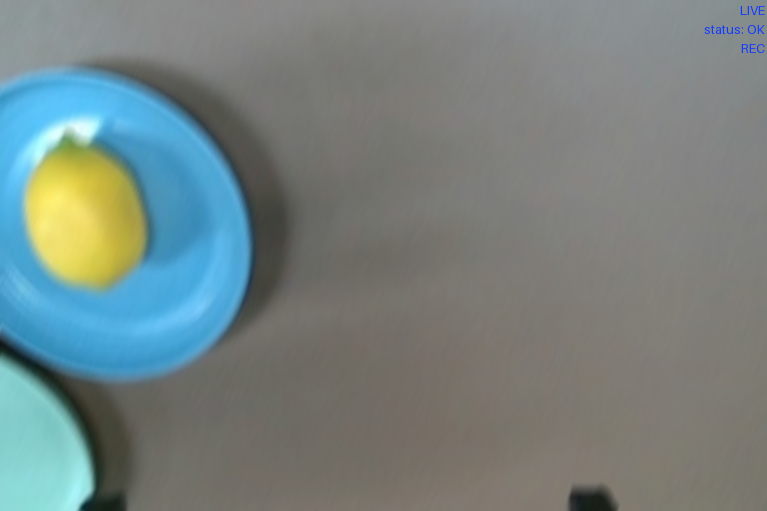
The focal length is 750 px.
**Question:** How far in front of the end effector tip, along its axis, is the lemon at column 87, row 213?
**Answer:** 10.0 inches

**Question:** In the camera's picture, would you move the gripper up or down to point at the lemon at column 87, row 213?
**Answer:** up

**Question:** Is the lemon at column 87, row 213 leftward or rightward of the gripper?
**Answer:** left

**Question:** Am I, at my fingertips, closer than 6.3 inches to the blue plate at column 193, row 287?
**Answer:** no

